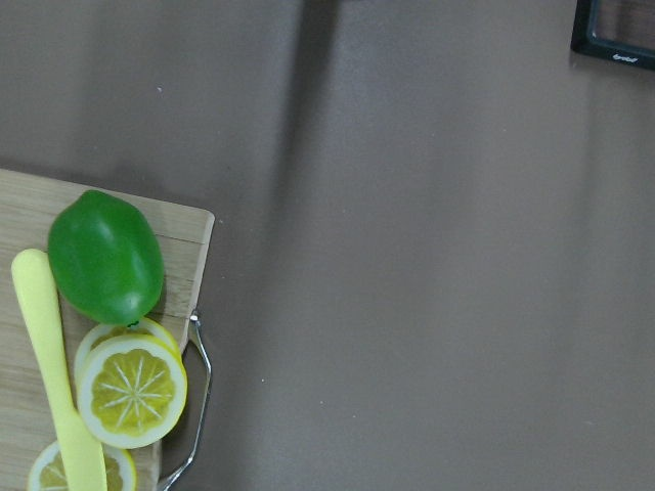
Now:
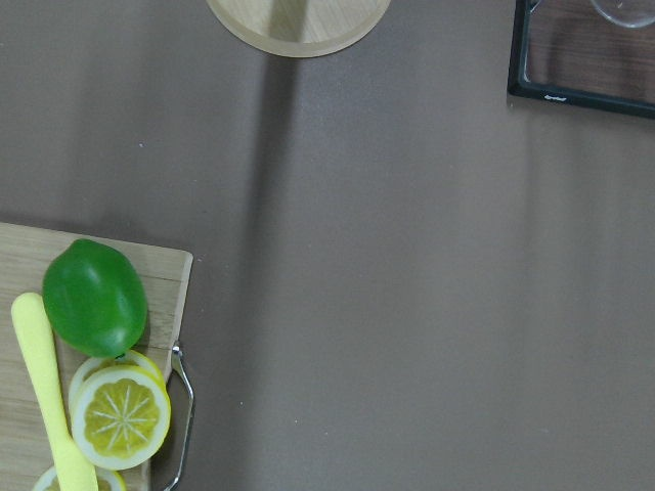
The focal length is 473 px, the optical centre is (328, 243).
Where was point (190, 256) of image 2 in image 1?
[212, 216]
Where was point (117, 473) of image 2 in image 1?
[126, 451]
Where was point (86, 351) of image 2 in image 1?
[95, 316]
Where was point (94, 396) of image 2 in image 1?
[103, 366]
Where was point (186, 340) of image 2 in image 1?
[205, 309]
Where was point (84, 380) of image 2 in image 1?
[92, 348]
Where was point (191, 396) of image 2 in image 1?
[209, 370]
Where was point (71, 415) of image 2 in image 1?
[76, 387]
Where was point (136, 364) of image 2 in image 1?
[150, 333]
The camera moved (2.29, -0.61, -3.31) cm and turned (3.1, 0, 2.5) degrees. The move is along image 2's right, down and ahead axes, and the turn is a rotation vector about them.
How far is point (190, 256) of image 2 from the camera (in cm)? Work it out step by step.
In image 1: (212, 216)
Lens distortion: small
Without the rotation = (212, 216) rotated by (-3.1, 0, -2.5) degrees = (212, 247)
Parallax in x = 212 - 190 = 22 px
Pixels from centre = 212 - 328 = -116 px
Depth = (focal length * move right - pixels from centre * move ahead) / parallax = (473 * 2.29 - (-116) * (-3.31)) / 22 = (1083.17 - 383.96) / 22 = 699.21 / 22 = 31.8 cm
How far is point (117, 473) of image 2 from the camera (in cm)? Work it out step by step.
In image 1: (126, 451)
Lens distortion: small
Without the rotation = (126, 451) rotated by (-3.1, 0, -2.5) degrees = (131, 491)
Parallax in y = 491 - 473 = 18 px
Pixels from centre = 491 - 243 = 248 px
Depth = (focal length * move down - pixels from centre * move ahead) / parallax = (473 * (-0.61) - 248 * (-3.31)) / 18 = (-288.53 - (-820.88)) / 18 = 532.35 / 18 = 29.6 cm
